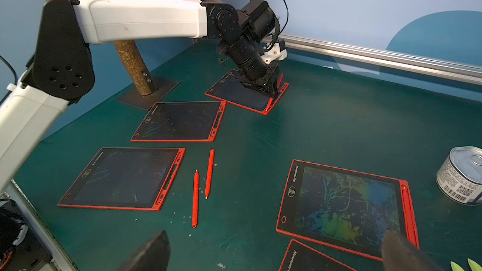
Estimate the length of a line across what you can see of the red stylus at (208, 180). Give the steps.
True span ≈ 11.4 cm
Opposite edges: (206, 199), (212, 149)
Span in pixels = √((212 − 206)² + (199 − 149)²) = 50 px
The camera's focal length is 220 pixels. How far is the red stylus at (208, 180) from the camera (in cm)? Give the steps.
Distance from the camera = focal length × true span ÷ span in pixels = 220 × 11.4 ÷ 50 = 50.2 cm
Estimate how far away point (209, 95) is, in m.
0.674
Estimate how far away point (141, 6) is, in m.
0.326
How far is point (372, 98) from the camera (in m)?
0.602
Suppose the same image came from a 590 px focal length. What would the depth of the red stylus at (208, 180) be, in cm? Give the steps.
Distance from the camera = focal length × true span ÷ span in pixels = 590 × 11.4 ÷ 50 = 134.5 cm
